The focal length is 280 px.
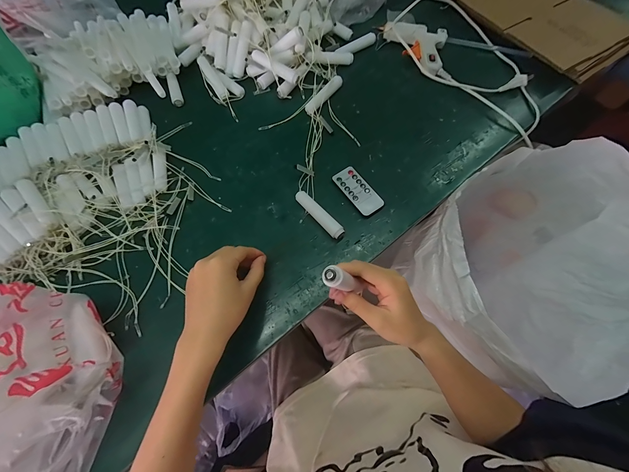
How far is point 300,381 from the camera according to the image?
58.1 cm

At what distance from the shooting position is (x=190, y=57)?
20.48 inches

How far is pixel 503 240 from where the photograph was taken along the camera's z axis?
0.66 m

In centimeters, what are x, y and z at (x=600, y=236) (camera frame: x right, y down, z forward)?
(45.6, 0.1, 44.1)

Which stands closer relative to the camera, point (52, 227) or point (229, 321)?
point (229, 321)

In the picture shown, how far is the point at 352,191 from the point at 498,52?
1.473 feet

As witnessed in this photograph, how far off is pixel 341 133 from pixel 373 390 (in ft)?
1.49

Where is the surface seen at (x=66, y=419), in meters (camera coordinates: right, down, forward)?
(-0.233, 0.171, 0.259)

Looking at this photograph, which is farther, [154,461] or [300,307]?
[300,307]

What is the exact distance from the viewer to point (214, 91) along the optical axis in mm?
495

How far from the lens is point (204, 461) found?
2.787 ft

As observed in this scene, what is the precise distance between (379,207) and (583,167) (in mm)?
369

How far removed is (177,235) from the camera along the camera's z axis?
0.40 meters

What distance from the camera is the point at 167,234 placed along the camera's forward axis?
1.305 feet

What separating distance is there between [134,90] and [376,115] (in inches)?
18.09

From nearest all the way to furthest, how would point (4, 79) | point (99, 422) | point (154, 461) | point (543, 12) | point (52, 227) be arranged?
point (154, 461)
point (99, 422)
point (52, 227)
point (4, 79)
point (543, 12)

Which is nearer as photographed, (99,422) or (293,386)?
(99,422)

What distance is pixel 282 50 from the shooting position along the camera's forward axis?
1.582 ft

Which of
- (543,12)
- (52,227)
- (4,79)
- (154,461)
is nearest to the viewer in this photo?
(154,461)

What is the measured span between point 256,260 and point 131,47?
1.578 feet

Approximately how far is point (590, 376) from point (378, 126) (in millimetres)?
488

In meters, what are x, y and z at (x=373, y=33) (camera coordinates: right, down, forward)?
(0.118, -0.401, 0.549)

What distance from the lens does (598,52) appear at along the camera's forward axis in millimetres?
524
